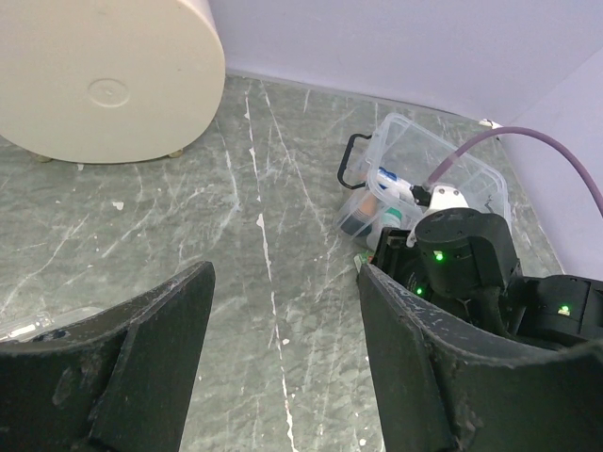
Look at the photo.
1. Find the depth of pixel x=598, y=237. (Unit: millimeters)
Its depth is about 707 millimeters.
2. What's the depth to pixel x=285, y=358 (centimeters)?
It's about 43.0 centimeters away.
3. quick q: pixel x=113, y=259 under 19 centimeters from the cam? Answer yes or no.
No
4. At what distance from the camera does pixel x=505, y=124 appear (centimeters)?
Approximately 90.1 centimeters.
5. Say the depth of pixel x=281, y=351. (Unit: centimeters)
Looks like 43.2 centimeters.
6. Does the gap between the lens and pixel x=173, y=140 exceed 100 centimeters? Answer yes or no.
No
